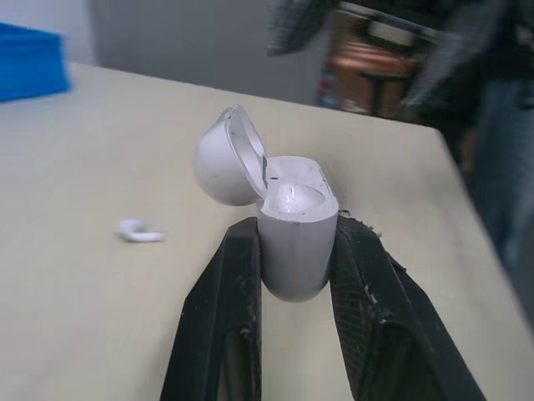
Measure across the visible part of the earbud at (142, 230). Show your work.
True size ≈ 2.9 cm
Endpoints: (119, 229), (160, 232)
Size in the image = sqrt((160 - 119)^2 + (232 - 229)^2) = 41 px
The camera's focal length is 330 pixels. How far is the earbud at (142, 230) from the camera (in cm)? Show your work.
Distance = focal length * true size / size in the image = 330 * 2.9 / 41 = 23.3 cm
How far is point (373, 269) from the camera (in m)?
0.067
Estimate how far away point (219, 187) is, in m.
0.080
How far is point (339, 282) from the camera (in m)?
0.077
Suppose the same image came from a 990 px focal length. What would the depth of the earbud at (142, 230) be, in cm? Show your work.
Distance = focal length * true size / size in the image = 990 * 2.9 / 41 = 70.0 cm
